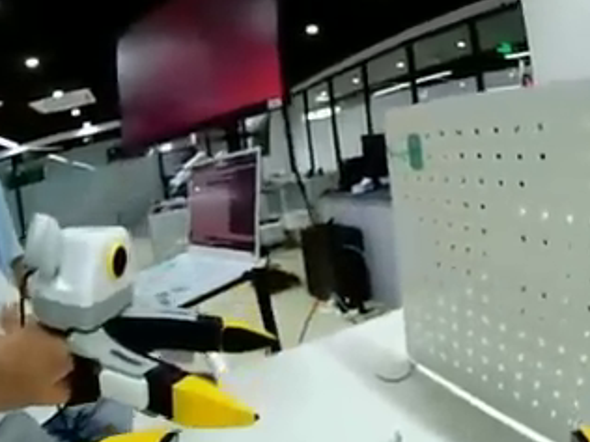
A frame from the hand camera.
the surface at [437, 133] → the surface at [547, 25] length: 257 cm.
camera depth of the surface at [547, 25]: 205 cm.
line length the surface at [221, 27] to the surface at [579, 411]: 82 cm.
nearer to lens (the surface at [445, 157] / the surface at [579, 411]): The surface at [579, 411].
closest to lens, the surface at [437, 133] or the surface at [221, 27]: The surface at [437, 133].
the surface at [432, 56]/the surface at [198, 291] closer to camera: The surface at [198, 291].
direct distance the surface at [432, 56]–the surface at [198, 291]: 429 cm.
